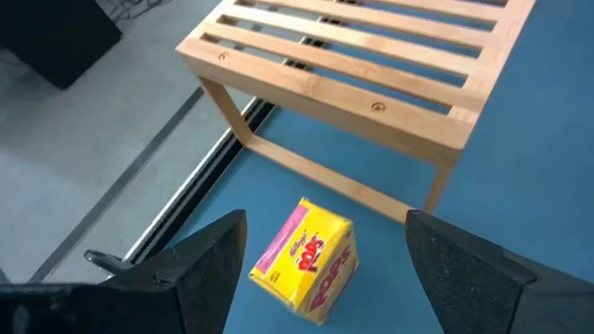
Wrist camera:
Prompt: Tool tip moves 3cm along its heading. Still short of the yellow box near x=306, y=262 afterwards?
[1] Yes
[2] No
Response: [1] Yes

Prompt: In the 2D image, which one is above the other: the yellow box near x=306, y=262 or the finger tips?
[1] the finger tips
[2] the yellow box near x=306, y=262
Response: [1] the finger tips

